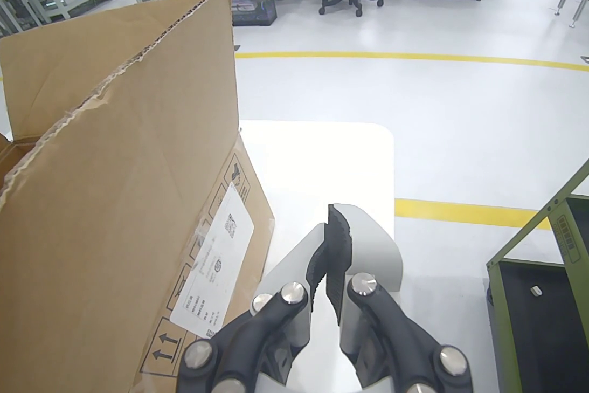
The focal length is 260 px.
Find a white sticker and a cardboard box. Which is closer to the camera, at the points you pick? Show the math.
White sticker: pixel (205, 296), depth ≈ 21.6 cm
Cardboard box: pixel (123, 158), depth ≈ 9.8 cm
Depths: 9.8 < 21.6
Closer to the camera: cardboard box
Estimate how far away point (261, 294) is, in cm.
9.1
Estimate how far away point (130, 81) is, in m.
0.091
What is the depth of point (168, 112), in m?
0.121
